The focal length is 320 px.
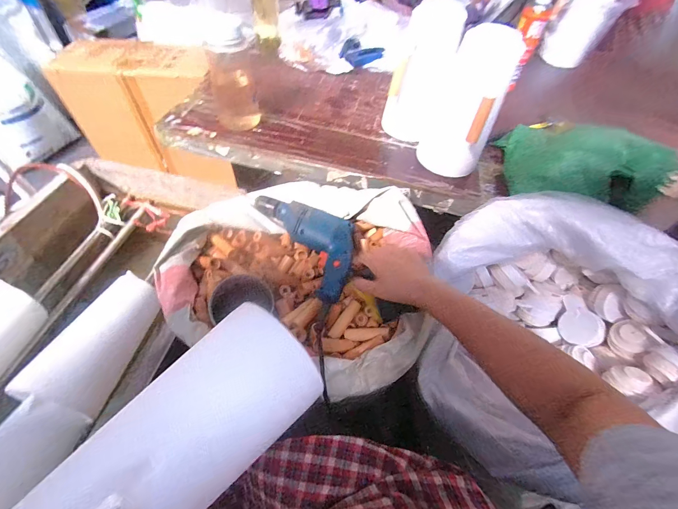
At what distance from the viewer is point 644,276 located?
49.6 centimetres

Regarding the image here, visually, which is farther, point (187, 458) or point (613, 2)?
point (613, 2)

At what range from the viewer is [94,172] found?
776 millimetres

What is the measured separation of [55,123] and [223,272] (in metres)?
1.399

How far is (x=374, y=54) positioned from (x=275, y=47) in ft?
0.951

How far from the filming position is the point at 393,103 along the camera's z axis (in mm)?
708

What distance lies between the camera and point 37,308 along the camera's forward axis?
22.82 inches

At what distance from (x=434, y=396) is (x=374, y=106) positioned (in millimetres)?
678

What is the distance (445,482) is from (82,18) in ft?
8.262

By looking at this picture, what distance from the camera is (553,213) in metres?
0.522

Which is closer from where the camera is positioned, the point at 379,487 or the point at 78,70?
the point at 379,487

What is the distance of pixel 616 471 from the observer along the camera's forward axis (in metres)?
0.231

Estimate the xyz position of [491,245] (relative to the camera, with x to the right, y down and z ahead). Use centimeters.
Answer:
(26.4, -1.6, 55.4)

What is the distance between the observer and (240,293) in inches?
21.00

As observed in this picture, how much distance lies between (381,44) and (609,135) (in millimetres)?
700

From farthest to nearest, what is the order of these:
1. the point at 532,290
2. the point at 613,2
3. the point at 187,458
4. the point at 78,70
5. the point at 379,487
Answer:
the point at 613,2
the point at 78,70
the point at 532,290
the point at 379,487
the point at 187,458

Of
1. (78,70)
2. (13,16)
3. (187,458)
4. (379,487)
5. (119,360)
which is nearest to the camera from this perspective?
(187,458)

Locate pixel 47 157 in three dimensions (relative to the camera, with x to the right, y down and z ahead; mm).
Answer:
(-1223, -406, 1341)

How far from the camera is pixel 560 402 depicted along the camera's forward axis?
1.083 feet

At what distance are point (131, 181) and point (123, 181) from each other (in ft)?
0.074

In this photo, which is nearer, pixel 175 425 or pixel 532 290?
pixel 175 425

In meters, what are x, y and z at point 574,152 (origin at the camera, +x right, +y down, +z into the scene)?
(0.438, -0.190, 0.595)

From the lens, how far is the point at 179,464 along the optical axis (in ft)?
0.838
